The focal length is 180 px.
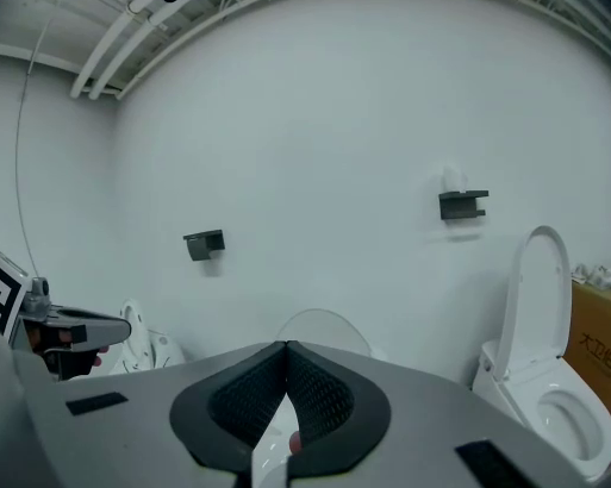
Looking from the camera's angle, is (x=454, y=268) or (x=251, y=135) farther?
(x=251, y=135)

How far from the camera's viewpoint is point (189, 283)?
2.989ft

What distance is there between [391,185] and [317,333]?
57.9cm

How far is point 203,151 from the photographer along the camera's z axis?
0.79 m

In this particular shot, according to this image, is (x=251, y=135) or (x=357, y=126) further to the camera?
(x=251, y=135)

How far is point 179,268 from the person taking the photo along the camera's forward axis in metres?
0.92

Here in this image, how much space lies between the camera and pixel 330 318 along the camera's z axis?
449 millimetres

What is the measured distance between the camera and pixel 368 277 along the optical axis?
0.70m

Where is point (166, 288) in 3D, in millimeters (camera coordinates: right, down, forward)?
(-916, 289, 970)

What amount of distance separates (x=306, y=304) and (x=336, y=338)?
0.34m

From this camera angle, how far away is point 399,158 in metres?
0.62

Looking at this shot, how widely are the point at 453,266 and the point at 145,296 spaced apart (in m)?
1.89

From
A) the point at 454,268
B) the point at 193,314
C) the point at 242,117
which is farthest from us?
the point at 193,314

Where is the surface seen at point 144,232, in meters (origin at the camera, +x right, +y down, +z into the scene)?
(-1.094, -0.091, 0.966)

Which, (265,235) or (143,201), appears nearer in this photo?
(265,235)

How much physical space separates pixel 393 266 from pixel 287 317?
1.686 feet

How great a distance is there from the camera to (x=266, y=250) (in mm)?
779

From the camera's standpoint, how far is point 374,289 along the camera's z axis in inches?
27.48

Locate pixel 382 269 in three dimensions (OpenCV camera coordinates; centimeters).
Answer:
(30.7, 9.9, 68.3)

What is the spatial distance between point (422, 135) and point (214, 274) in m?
1.12

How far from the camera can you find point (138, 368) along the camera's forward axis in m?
0.64

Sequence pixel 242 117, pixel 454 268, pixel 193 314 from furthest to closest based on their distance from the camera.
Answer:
pixel 193 314, pixel 242 117, pixel 454 268

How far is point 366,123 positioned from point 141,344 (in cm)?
143.9
